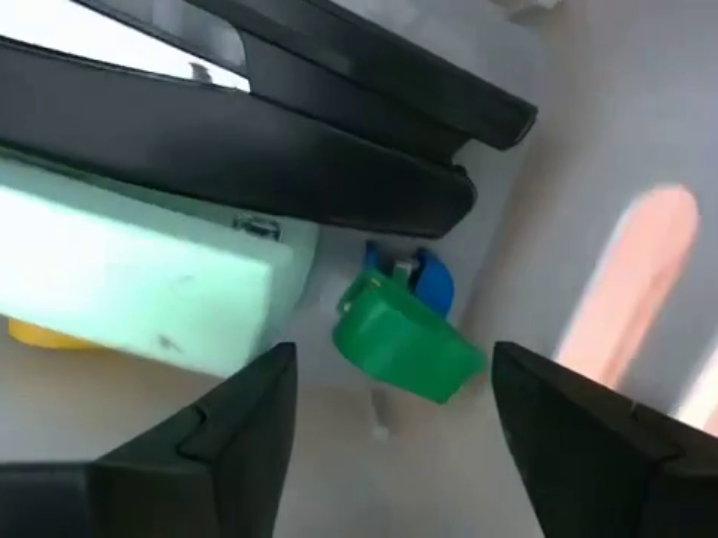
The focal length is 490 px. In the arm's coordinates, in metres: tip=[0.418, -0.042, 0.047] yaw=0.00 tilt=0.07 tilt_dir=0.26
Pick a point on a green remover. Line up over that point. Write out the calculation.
Green remover: pixel (406, 342)
Where the gripper would land: (380, 319)
Gap right in the picture ≈ 0.007 m
Gap up in the picture ≈ -0.007 m
Picture right, in the arm's axes = (cos(yaw), sin(yaw)) = (cos(0.00), sin(0.00)) = (1.000, 0.000)
Picture up, in the arm's axes = (-sin(yaw), cos(yaw)) = (0.000, 1.000)
Move = gap right × picture right + gap up × picture up = 0.007 × (1.000, 0.000) + (-0.007) × (0.000, 1.000) = (0.007, -0.007) m
Target = tip + move = (0.418, -0.042) + (0.007, -0.007) = (0.425, -0.049) m
Distance to move = √(0.007² + (-0.007)²) = 0.010 m
Lined up before the move (within 0.02 m)? 0.010 < 0.02, so yes
